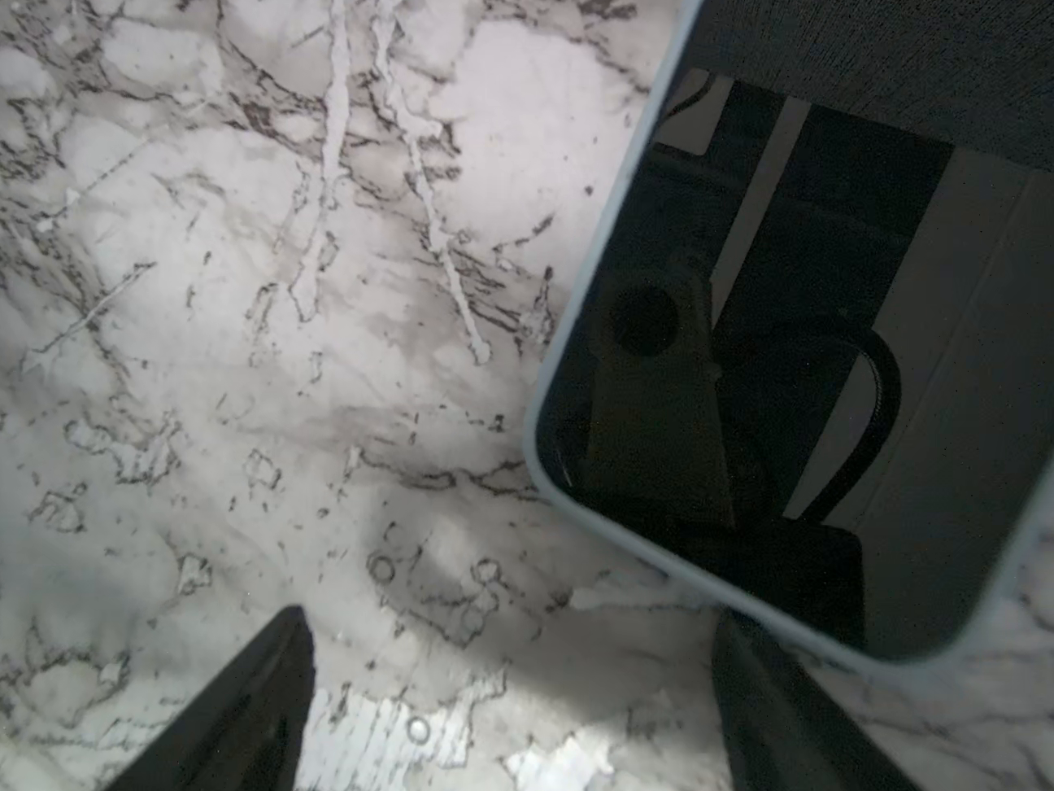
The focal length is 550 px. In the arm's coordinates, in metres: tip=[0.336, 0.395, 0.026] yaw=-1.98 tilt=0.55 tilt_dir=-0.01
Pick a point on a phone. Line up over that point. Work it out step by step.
Phone: pixel (962, 45)
Going straight down, the gripper lands at: (522, 611)
Offset right in the picture ~ 0.070 m
Offset up in the picture ~ 0.089 m
Picture right, in the arm's axes = (cos(yaw), sin(yaw)) = (cos(-1.98), sin(-1.98)) = (-0.398, -0.917)
Picture up, in the arm's axes = (-sin(yaw), cos(yaw)) = (0.917, -0.398)
Move = offset right * picture right + offset up * picture up = 0.070 * (-0.398, -0.917) + 0.089 * (0.917, -0.398) = (0.054, -0.100) m
New position = tip + move = (0.336, 0.395) + (0.054, -0.100) = (0.390, 0.295) m
Distance to move = sqrt(0.054**2 + (-0.100)**2) = 0.114 m
Lined up before moving (within 0.02 m)? 0.114 >= 0.02, so no
